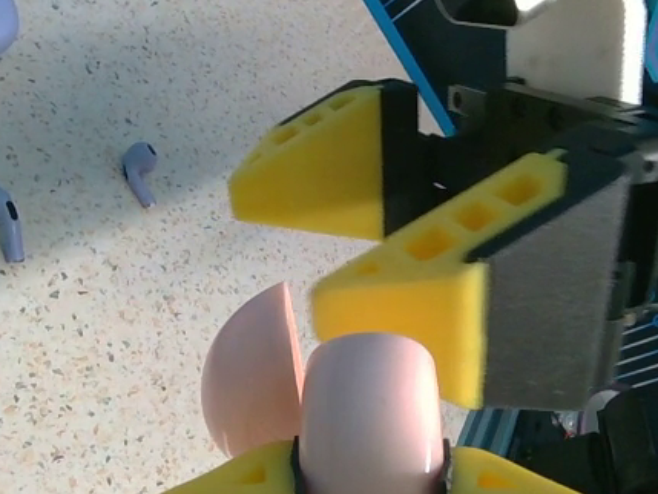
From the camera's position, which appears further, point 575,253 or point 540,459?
point 540,459

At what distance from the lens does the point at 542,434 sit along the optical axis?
1.662 feet

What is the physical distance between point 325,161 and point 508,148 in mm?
62

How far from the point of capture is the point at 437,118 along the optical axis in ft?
2.177

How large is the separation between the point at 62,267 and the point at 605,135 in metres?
0.220

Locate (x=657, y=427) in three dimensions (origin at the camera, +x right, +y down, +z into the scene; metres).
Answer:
(0.219, 0.120, 0.380)

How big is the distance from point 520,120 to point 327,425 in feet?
0.414

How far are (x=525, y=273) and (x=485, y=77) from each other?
1.990ft

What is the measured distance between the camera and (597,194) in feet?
0.373

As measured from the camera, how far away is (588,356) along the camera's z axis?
13.0 centimetres

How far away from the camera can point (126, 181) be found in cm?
30.4

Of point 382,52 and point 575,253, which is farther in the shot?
point 382,52

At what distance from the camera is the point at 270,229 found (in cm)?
37.0

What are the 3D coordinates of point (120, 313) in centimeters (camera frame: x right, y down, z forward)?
(-9.2, 3.0, 27.0)

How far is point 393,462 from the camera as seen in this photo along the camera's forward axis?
0.243 ft

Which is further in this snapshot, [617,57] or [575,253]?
[617,57]

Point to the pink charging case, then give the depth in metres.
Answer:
[367,456], 0.074 metres

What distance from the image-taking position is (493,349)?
0.120 m
